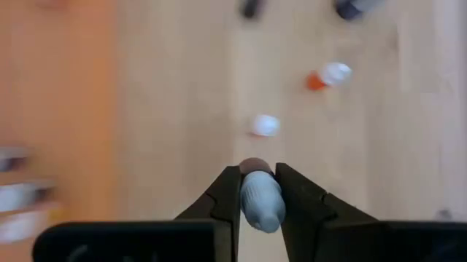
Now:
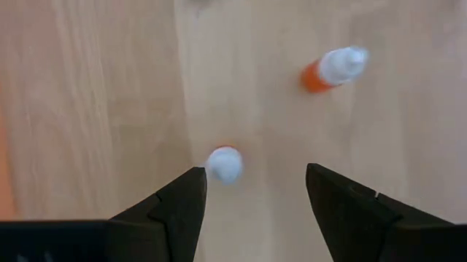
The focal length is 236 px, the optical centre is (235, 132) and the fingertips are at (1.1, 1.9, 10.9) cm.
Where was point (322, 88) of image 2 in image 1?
[320, 87]
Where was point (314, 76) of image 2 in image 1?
[316, 78]
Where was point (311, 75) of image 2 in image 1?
[315, 77]
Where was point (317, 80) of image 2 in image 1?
[319, 80]
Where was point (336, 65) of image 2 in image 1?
[331, 72]
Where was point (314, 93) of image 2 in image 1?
[314, 90]
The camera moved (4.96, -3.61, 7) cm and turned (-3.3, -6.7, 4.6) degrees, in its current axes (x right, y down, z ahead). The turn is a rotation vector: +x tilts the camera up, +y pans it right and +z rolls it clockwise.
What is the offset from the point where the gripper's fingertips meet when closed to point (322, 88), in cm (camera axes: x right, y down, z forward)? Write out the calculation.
Match in image 1: (320, 87)
Lens distortion: small
With the camera's turn undone = (320, 87) rotated by (3.3, 6.7, -4.6) degrees = (349, 62)
Shift in x = 349 - 322 = 27 px
Pixels from centre = 349 - 235 = 114 px
Depth = (focal length * move right - pixels from centre * move ahead) / shift = (236 * 4.96 - 114 * 7) / 27 = (1170.56 - 798) / 27 = 372.56 / 27 = 13.8 cm
Right of the camera = (x - centre x) * depth / focal length = (322 - 235) * 13.8 / 236 = 5.1 cm
Down from the camera = (y - centre y) * depth / focal length = (88 - 132) * 13.8 / 236 = -2.6 cm
Offset = (right, down, depth) - fingertips = (5.1, -2.6, 13.8) - (1.1, 1.9, 10.9) = (4.0, -4.5, 2.9) cm
Is that point where the fingertips would close? no
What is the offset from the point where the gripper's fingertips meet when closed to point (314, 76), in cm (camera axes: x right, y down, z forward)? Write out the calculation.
Match in image 1: (316, 78)
Lens distortion: small
With the camera's turn undone = (316, 78) rotated by (3.3, 6.7, -4.6) degrees = (344, 53)
Shift in x = 344 - 314 = 30 px
Pixels from centre = 344 - 235 = 109 px
Depth = (focal length * move right - pixels from centre * move ahead) / shift = (236 * 4.96 - 109 * 7) / 30 = (1170.56 - 763) / 30 = 407.56 / 30 = 13.6 cm
Right of the camera = (x - centre x) * depth / focal length = (314 - 235) * 13.6 / 236 = 4.6 cm
Down from the camera = (y - centre y) * depth / focal length = (76 - 132) * 13.6 / 236 = -3.2 cm
Offset = (right, down, depth) - fingertips = (4.6, -3.2, 13.6) - (1.1, 1.9, 10.9) = (3.5, -5.1, 2.7) cm
Is that point where the fingertips would close? no
